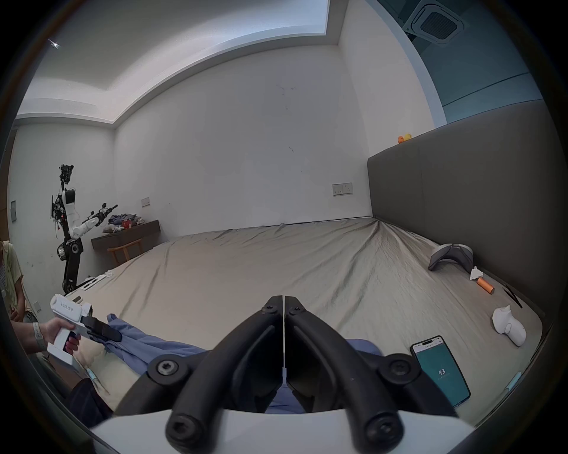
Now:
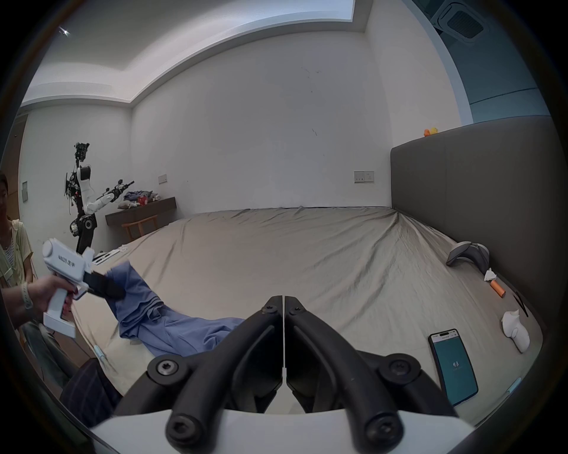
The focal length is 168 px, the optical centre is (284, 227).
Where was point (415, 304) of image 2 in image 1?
[395, 314]
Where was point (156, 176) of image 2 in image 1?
[139, 199]
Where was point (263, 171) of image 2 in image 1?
[243, 191]
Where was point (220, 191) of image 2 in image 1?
[202, 212]
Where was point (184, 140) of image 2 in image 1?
[165, 162]
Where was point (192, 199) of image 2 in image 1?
[175, 221]
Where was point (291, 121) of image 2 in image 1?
[268, 139]
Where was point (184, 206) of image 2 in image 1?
[167, 229]
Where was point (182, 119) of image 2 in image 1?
[163, 141]
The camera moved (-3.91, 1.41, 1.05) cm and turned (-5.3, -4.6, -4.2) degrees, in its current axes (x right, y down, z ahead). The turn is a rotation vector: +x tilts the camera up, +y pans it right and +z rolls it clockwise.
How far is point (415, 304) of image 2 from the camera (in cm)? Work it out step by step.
Match in image 1: (395, 314)
Lens distortion: too large to triangulate
Depth by eye ~ 28.4 cm
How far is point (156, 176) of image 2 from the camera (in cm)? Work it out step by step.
Match in image 1: (139, 199)
Lens distortion: too large to triangulate
Depth by eye ~ 166.6 cm
